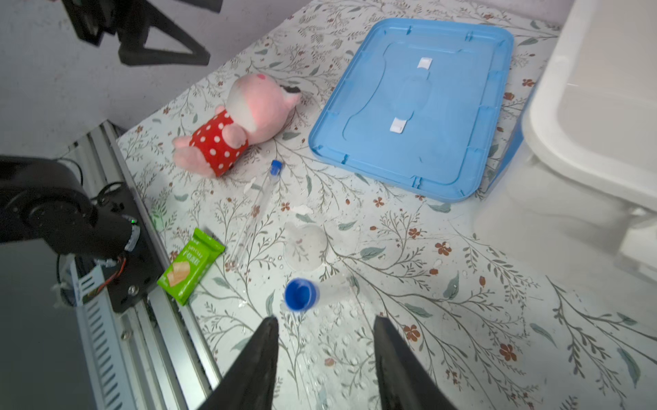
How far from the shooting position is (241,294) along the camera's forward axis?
0.289 metres

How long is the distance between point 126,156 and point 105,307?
0.264m

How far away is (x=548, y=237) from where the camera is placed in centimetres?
18.8

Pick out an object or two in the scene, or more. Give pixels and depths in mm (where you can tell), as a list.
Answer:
- clear beaker (305, 247)
- blue cap (276, 167): 351 mm

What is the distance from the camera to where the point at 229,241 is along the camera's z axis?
324mm

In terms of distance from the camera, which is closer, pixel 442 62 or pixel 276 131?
pixel 276 131

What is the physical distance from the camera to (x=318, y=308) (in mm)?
267

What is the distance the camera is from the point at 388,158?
0.330 meters

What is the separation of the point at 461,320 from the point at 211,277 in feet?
0.987

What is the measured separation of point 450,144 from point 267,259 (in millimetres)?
292

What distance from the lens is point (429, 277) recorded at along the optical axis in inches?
10.27

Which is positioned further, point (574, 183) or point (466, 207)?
point (466, 207)

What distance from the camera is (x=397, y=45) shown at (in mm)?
433

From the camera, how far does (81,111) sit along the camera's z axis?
0.468 m

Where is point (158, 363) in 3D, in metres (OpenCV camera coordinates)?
(-0.199, 0.181, 0.270)

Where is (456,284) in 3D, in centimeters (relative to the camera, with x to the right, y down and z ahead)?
(14.4, 8.8, 25.4)

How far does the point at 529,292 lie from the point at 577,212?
132mm

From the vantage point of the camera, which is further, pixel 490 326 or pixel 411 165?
pixel 411 165
